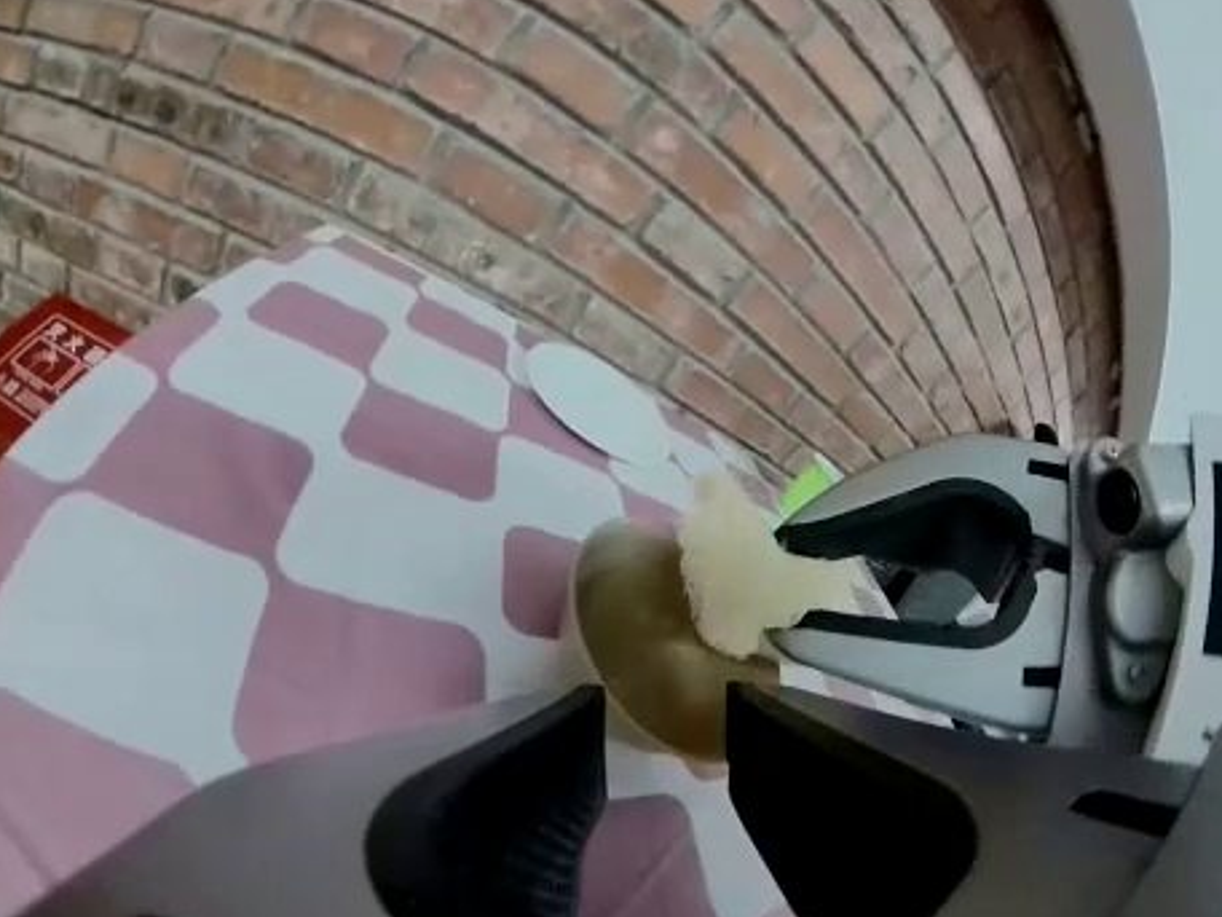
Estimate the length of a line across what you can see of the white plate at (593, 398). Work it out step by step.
Actual span ≈ 15.9 cm
Opposite edges: (531, 352), (668, 455)
Span in pixels = √((668 − 531)² + (455 − 352)²) = 171 px
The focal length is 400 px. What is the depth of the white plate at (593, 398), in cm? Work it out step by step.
Distance = focal length × actual span / span in pixels = 400 × 15.9 / 171 = 37.2 cm
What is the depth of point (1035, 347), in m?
0.571
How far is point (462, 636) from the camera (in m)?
0.153
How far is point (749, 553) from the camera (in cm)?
14.1
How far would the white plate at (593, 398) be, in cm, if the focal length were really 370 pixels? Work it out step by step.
Distance = focal length × actual span / span in pixels = 370 × 15.9 / 171 = 34.4 cm
